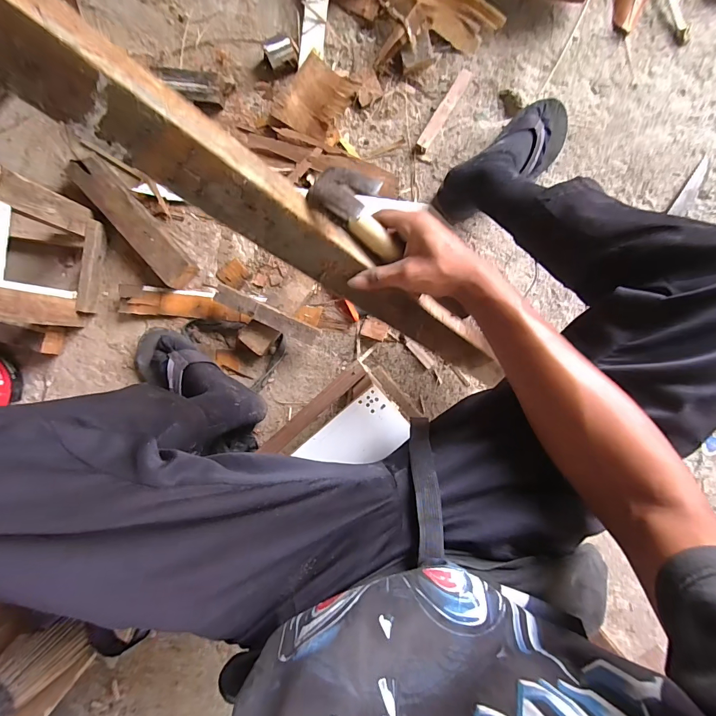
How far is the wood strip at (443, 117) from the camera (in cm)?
71.5
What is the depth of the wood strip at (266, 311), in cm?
69.0
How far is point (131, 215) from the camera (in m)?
0.68
